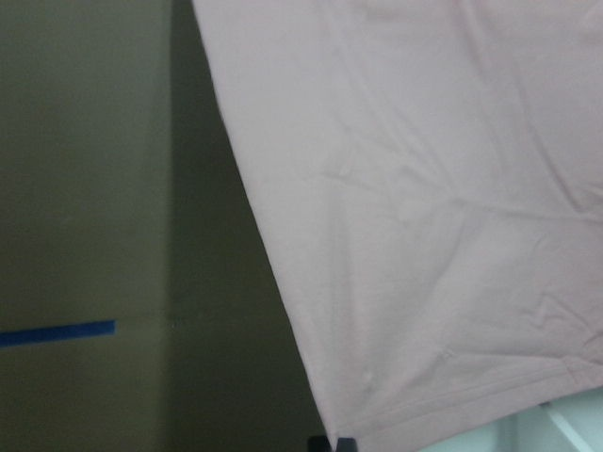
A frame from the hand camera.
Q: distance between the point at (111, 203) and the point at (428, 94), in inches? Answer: Approximately 9.3 in.
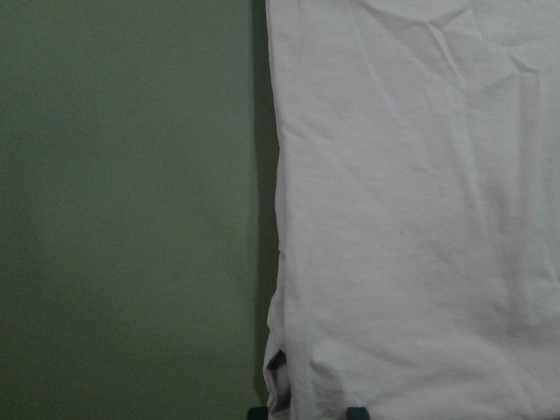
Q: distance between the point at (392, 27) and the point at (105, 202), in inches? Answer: Approximately 6.4 in.
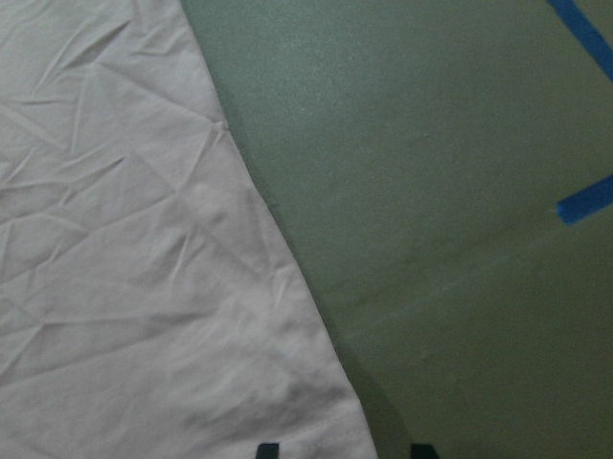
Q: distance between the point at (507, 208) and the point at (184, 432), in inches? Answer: Approximately 6.0 in.
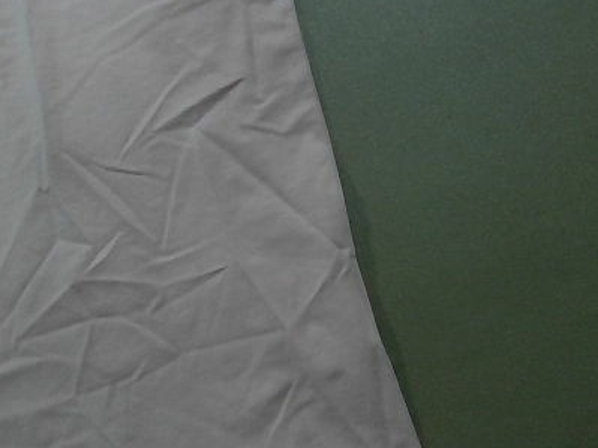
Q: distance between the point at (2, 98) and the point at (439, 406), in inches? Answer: Approximately 8.3 in.
